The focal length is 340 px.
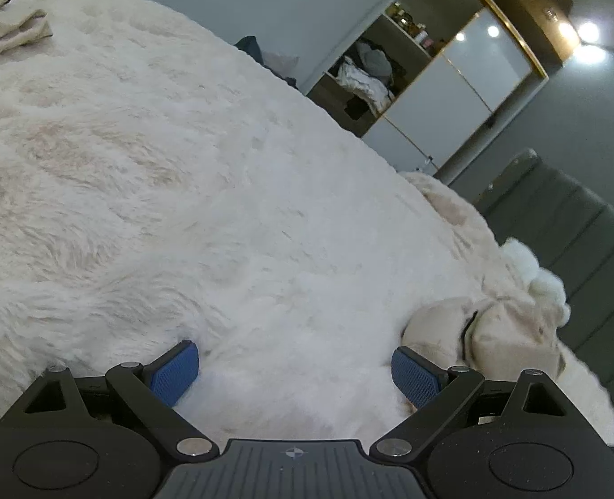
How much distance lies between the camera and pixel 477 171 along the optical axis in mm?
1967

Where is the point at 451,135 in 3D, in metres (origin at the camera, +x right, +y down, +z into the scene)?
(1.017, -0.808, 2.115)

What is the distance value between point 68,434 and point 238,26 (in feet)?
8.97

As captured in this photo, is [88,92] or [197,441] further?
[88,92]

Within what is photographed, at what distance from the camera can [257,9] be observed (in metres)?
2.05

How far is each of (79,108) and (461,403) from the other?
0.902 ft

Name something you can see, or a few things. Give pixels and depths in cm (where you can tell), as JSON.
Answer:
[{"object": "grey padded headboard", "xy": [583, 238]}, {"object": "open wardrobe", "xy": [377, 73], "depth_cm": 220.3}]

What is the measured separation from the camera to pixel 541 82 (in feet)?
5.76

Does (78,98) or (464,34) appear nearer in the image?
(78,98)

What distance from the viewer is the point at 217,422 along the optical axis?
0.12m

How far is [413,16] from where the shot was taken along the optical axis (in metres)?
2.05

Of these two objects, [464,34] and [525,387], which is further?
[464,34]

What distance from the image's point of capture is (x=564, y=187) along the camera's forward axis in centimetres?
122.1

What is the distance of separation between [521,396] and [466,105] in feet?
8.07

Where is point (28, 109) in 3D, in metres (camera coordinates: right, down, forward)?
(-0.178, -0.095, 0.147)

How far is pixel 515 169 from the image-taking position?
1515 mm

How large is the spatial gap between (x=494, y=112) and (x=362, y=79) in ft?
3.23

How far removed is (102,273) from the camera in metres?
0.13
